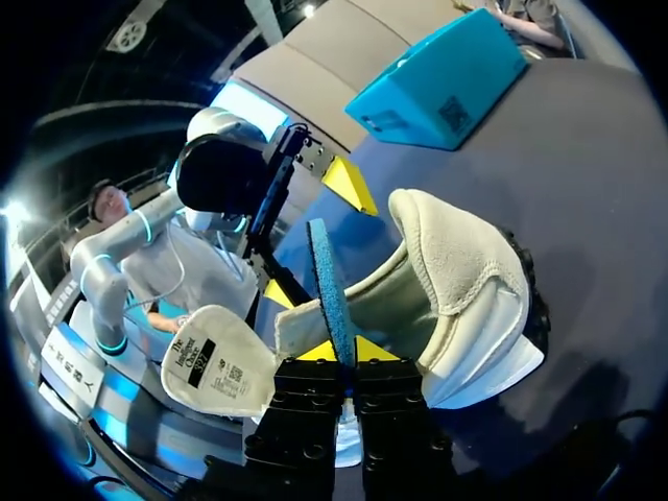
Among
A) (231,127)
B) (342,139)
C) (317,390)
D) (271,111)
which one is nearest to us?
(317,390)

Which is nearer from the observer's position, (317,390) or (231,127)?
(317,390)

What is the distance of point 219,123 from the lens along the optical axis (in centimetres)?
20.3

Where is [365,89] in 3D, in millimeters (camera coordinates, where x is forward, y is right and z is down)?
(482, 47, -466)

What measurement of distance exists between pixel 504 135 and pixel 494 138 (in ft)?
0.054

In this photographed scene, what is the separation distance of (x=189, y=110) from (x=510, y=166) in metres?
5.429

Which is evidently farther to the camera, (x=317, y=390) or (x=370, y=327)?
(x=370, y=327)

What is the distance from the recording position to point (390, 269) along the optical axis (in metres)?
0.125

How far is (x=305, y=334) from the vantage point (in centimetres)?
13.3

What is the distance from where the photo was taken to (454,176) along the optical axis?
24.1 centimetres

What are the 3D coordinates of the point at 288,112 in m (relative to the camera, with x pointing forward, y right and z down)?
(1.451, -0.487, -1.165)

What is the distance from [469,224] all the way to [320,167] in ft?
0.335

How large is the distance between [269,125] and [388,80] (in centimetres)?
162.9

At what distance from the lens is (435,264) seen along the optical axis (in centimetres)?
6.6

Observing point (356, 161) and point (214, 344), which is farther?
point (356, 161)

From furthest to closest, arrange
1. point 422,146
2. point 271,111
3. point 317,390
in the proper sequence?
point 271,111 → point 422,146 → point 317,390

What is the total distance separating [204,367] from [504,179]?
0.987 feet

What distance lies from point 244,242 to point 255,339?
0.103 meters

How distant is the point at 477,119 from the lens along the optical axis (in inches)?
9.34

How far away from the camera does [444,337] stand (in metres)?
0.071

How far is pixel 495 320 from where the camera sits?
7.3 cm

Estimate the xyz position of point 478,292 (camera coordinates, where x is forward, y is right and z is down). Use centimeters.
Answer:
(6.8, 4.6, 1.3)

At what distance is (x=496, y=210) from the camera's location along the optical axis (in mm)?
170
